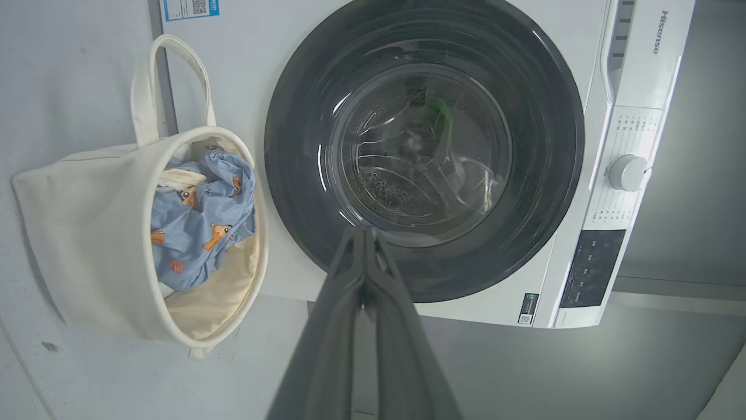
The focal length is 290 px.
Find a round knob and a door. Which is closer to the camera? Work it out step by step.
Round knob: at (627, 172), depth: about 44.1 cm
Door: at (425, 274), depth: about 51.0 cm
Compare the depths: 44.1 < 51.0
Closer: round knob
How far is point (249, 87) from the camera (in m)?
0.473
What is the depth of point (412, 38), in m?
0.413
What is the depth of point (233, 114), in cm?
48.9
